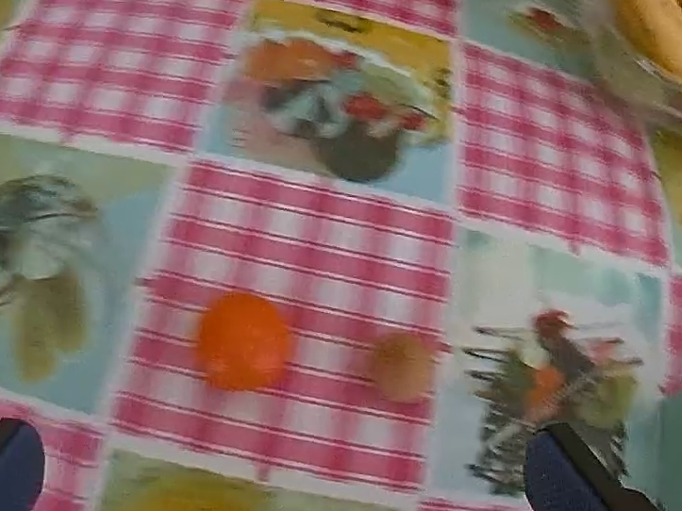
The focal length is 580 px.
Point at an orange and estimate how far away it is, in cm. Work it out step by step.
Position in the image: (245, 340)
Opposite edges: (243, 292), (243, 389)
Size in the image = 389 − 292 = 97 px
Real size ≈ 3.4 cm
Distance = focal length × real size ÷ size in the image = 580 × 3.4 ÷ 97 = 20.3 cm
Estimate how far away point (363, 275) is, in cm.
23.9
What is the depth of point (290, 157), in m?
0.258
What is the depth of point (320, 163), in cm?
25.8
